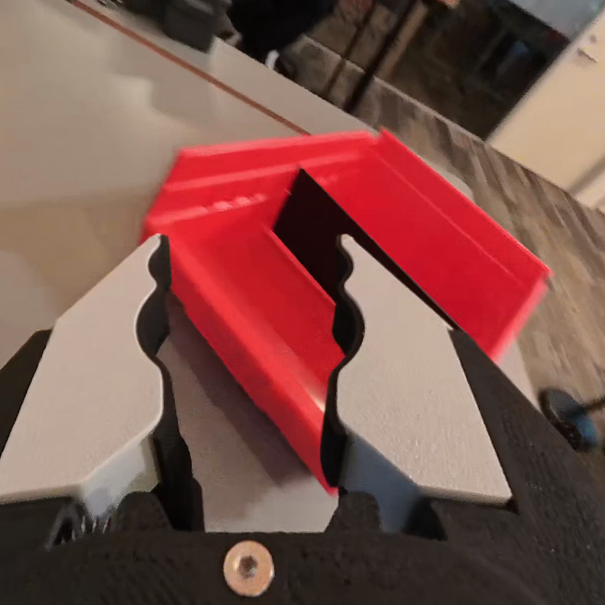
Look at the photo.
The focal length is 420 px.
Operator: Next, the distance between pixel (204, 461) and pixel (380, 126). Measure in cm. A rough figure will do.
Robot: 315
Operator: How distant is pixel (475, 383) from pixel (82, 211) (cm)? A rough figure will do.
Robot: 32
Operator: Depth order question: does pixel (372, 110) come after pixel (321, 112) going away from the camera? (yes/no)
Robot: yes
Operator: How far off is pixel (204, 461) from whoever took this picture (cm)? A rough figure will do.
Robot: 25
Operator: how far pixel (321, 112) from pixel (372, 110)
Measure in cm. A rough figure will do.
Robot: 277
